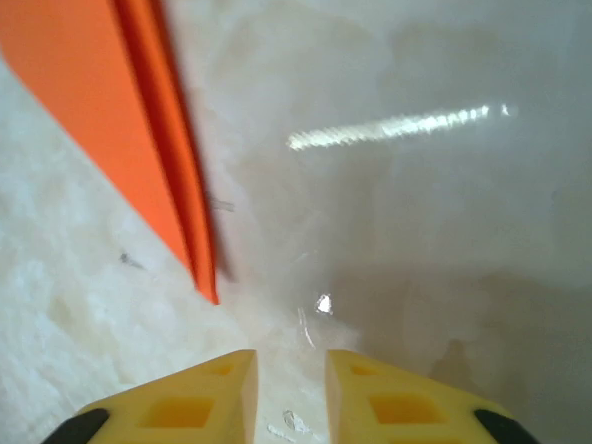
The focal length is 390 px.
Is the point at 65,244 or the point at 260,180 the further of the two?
the point at 65,244

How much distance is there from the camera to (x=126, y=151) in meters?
0.124

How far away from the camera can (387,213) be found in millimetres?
84

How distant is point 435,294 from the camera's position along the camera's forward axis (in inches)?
3.26

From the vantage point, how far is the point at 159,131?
0.364 feet

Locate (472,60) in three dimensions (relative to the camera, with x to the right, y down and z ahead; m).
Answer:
(0.030, -0.028, 0.067)

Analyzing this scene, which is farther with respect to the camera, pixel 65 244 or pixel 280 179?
pixel 65 244

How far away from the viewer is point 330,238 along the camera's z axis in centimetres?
9.3

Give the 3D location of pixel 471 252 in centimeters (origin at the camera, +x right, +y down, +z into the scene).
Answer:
(3.4, 0.6, 7.6)

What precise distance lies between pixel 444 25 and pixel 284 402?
4.14 inches

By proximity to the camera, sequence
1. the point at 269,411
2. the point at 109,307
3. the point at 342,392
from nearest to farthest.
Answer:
the point at 342,392, the point at 269,411, the point at 109,307

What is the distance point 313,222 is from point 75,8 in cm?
10.0

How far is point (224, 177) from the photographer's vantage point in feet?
0.348

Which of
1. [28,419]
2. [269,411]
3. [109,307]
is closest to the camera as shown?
[269,411]

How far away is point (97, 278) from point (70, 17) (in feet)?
0.317

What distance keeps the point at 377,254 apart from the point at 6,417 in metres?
0.347

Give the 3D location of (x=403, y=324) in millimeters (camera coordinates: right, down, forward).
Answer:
(24, 23, 89)

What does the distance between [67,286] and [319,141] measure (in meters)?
0.149

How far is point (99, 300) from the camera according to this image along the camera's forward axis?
0.539 ft

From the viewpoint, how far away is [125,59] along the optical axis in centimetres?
11.1

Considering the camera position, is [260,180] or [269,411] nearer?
[260,180]

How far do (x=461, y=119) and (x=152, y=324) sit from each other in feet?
0.414

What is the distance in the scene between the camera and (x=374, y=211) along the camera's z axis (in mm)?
85
